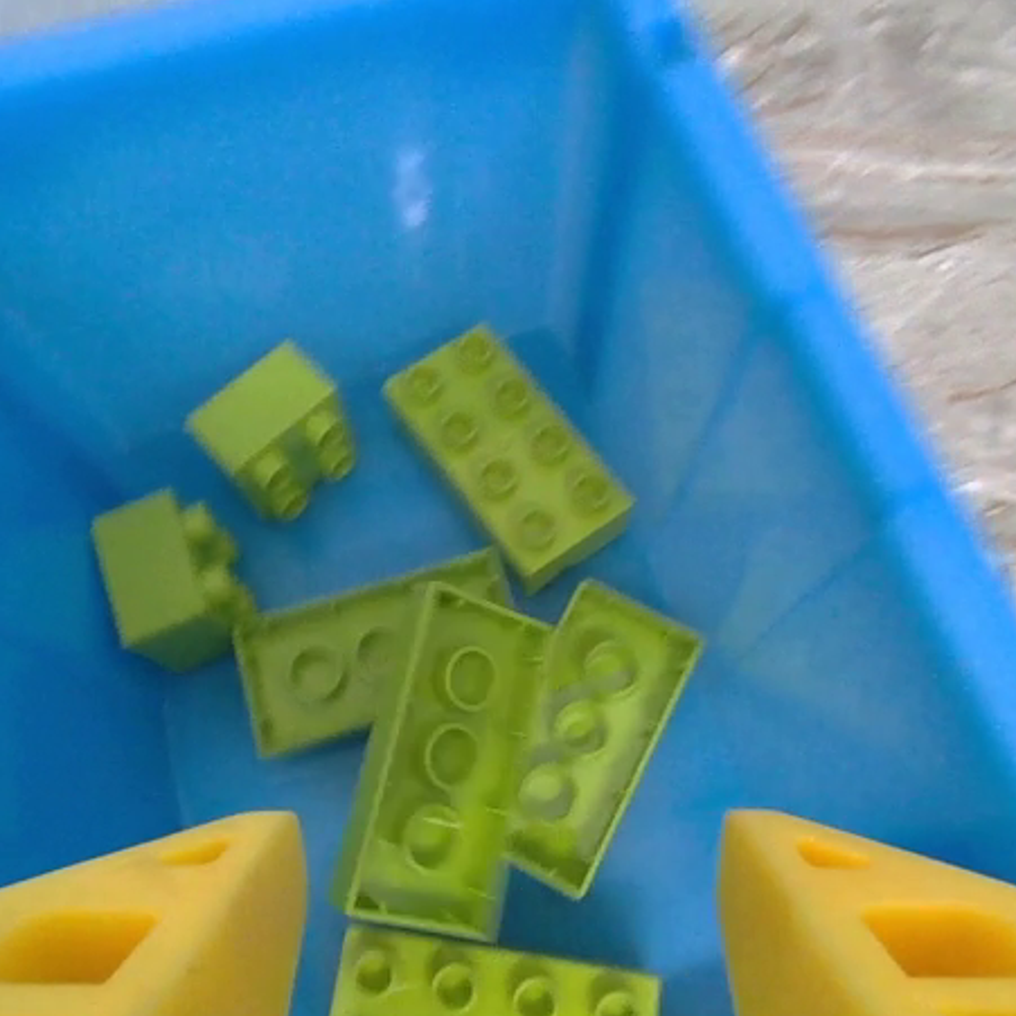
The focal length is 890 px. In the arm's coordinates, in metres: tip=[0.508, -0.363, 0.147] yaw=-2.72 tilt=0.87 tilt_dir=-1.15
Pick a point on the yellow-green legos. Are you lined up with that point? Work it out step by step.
Yellow-green legos: at (442, 764)
Going straight down, the gripper lands at: (509, 894)
Error right in the image: about -0.013 m
Error up in the image: about 0.025 m
Image right, in the arm's axes = (cos(yaw), sin(yaw)) = (cos(-2.72), sin(-2.72)) = (-0.912, -0.409)
Image up, in the arm's axes = (-sin(yaw), cos(yaw)) = (0.409, -0.912)
Move = error right * image right + error up * image up = -0.013 * (-0.912, -0.409) + 0.025 * (0.409, -0.912) = (0.022, -0.017) m
Goal = tip + move = (0.508, -0.363) + (0.022, -0.017) = (0.530, -0.380) m
Length of the move = sqrt(0.022^2 + (-0.017)^2) = 0.028 m
Lined up (within 0.02 m)? 0.028 >= 0.02, so no
